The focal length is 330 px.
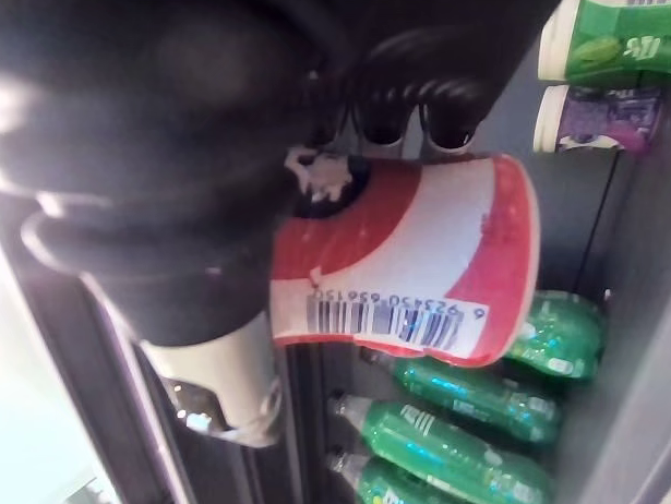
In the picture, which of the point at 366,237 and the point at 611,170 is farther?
the point at 611,170

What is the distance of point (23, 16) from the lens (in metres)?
0.03

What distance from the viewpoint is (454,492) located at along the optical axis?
0.30 metres

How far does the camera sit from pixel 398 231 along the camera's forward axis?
3.30 inches

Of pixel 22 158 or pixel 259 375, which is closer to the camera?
pixel 22 158

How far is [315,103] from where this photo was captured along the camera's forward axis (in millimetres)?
61

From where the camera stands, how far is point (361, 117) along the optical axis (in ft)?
0.29

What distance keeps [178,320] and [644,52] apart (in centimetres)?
32.4

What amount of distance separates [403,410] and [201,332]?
337mm

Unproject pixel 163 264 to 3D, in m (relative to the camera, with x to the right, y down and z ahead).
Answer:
(-0.028, 0.002, 0.053)

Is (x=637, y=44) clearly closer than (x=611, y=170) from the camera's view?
Yes

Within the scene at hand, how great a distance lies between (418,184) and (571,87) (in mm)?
273

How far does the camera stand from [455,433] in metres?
0.32

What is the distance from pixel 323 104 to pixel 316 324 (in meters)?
0.05

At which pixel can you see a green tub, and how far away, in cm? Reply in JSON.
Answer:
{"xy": [613, 38], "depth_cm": 23.2}

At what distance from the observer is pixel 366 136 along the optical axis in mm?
106

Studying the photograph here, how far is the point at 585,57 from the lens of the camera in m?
0.25

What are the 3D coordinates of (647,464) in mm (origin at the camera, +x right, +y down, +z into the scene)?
(138, 94, 144)
